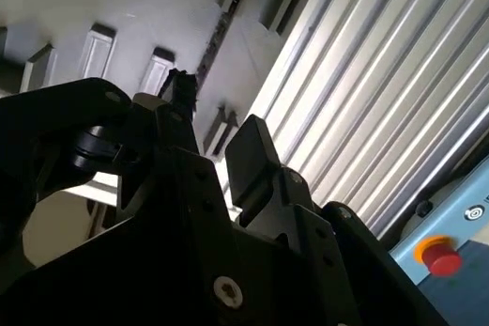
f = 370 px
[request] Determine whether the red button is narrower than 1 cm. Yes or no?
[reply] No.
